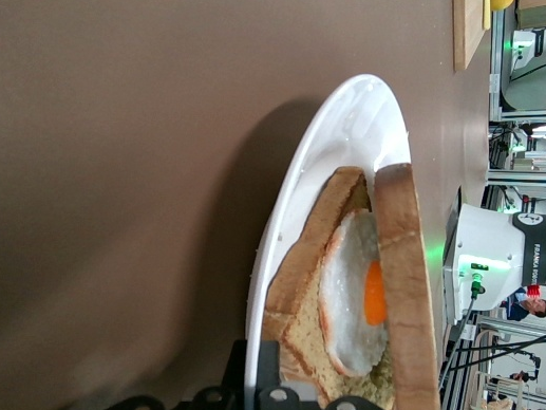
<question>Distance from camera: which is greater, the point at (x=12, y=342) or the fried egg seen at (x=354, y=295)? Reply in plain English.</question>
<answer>The fried egg seen at (x=354, y=295) lies farther out.</answer>
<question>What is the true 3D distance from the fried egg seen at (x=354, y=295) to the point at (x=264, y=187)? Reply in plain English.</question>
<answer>Just about 7.1 cm.</answer>
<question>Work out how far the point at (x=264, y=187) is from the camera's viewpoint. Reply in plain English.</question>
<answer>Roughly 18.7 cm.</answer>
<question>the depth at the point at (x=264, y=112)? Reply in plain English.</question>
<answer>18.3 cm.</answer>
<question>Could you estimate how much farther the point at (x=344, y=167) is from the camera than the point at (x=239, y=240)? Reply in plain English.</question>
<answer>It's 5.5 cm deeper.</answer>
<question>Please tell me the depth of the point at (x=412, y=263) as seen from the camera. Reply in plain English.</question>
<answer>It's roughly 17.9 cm from the lens.</answer>
